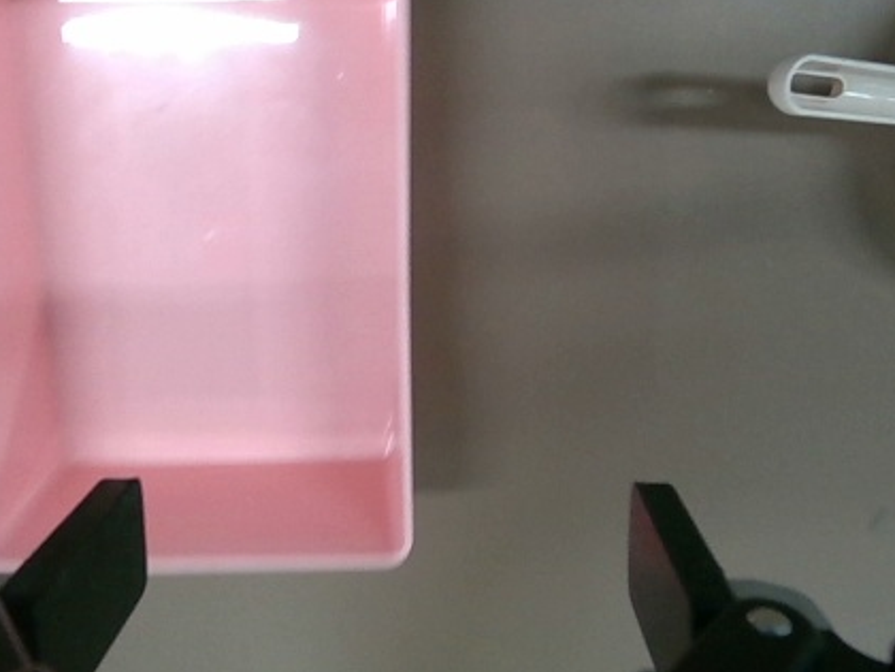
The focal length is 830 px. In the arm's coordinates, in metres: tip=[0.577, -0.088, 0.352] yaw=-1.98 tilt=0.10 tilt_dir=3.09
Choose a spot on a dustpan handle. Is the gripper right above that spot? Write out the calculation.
Dustpan handle: at (870, 94)
Where the gripper would land: (400, 250)
Offset right in the image ≈ 0.250 m
Offset up in the image ≈ 0.071 m
Image right, in the arm's axes = (cos(yaw), sin(yaw)) = (cos(-1.98), sin(-1.98)) = (-0.398, -0.917)
Image up, in the arm's axes = (-sin(yaw), cos(yaw)) = (0.917, -0.398)
Move = offset right · image right + offset up · image up = 0.250 · (-0.398, -0.917) + 0.071 · (0.917, -0.398) = (-0.034, -0.258) m
New position = tip + move = (0.577, -0.088) + (-0.034, -0.258) = (0.543, -0.346) m
Length of the move = √((-0.034)² + (-0.258)²) = 0.260 m
Lined up (within 0.02 m)? 0.260 ≥ 0.02, so no
